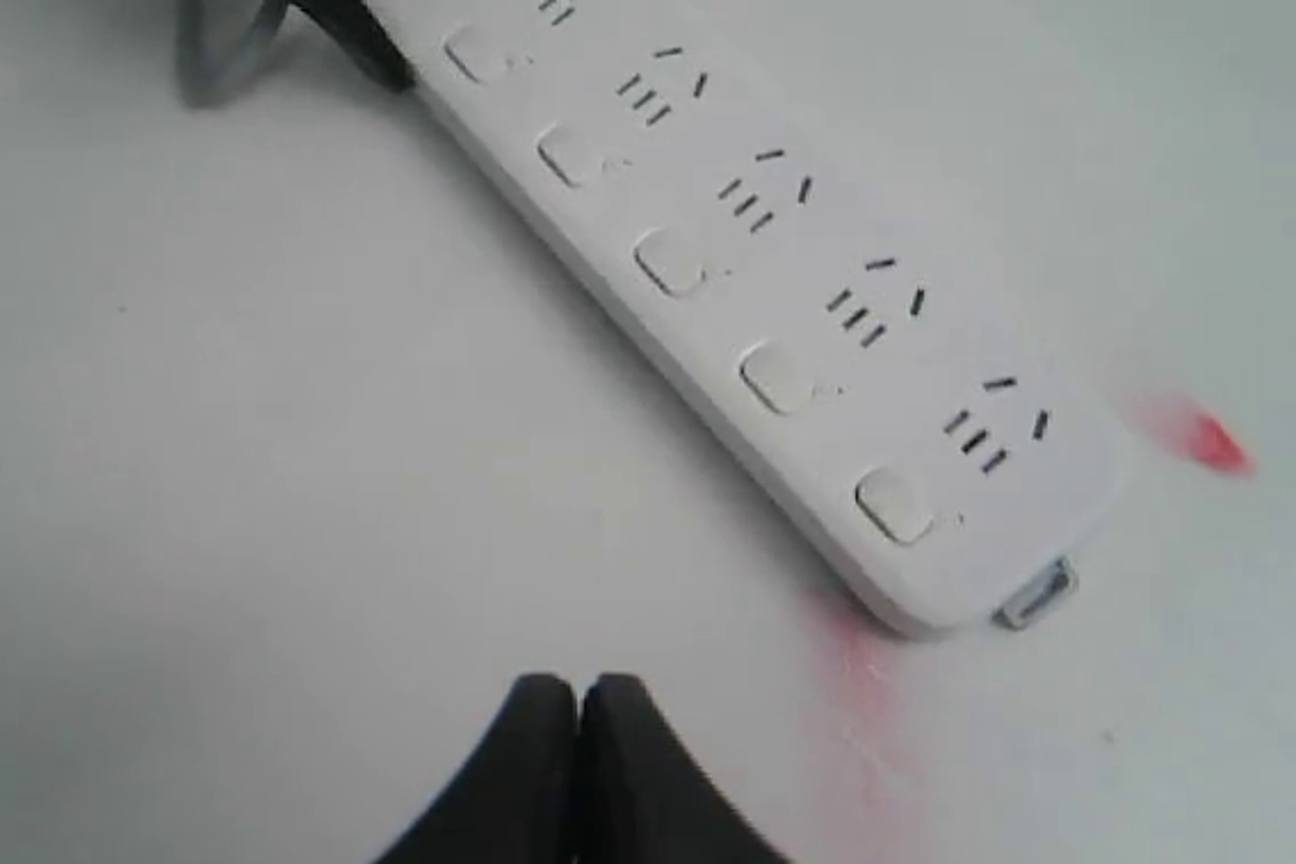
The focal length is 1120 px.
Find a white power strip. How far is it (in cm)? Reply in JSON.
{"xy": [943, 468], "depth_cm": 27.1}
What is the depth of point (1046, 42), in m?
0.33
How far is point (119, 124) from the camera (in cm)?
35.4
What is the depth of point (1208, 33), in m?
0.32
